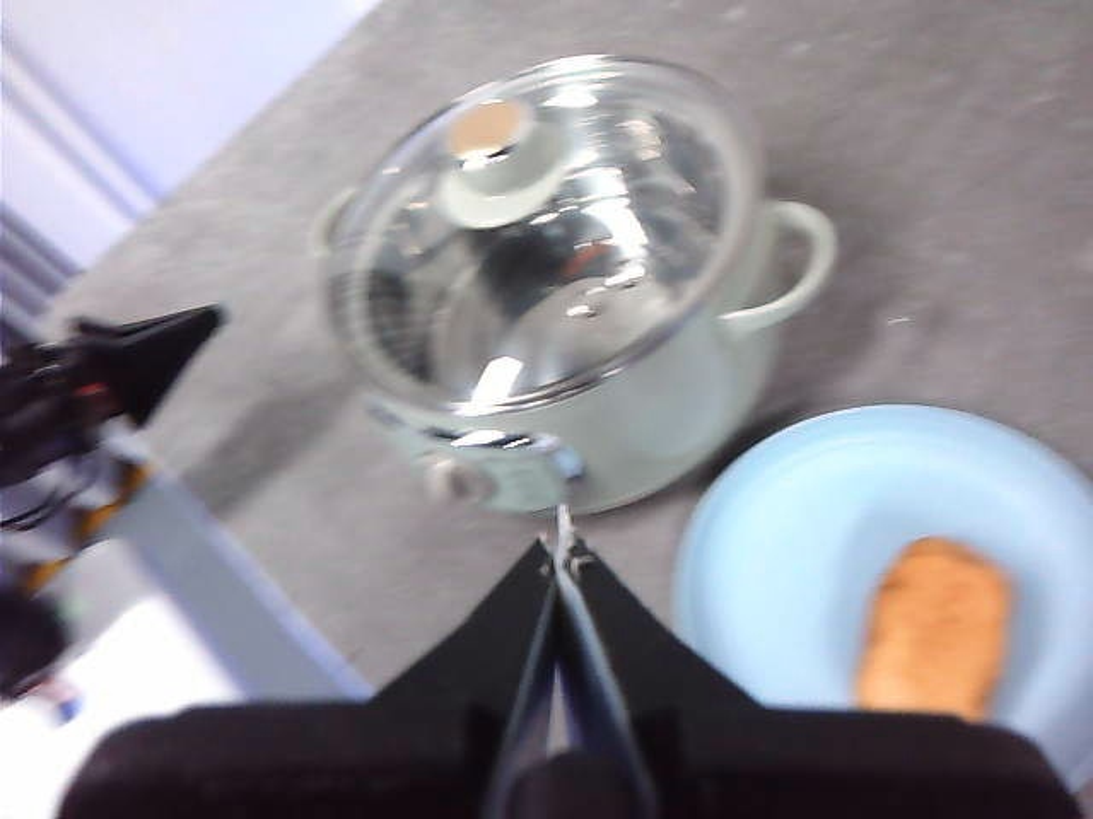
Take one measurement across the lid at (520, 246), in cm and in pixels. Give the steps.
True size ≈ 22.6 cm
Endpoints: (354, 357), (730, 107)
Size in the image = √((730 − 354)² + (357 − 107)²) = 452 px
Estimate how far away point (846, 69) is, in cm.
58.0
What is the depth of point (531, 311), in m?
0.515
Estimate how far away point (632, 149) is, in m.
0.452
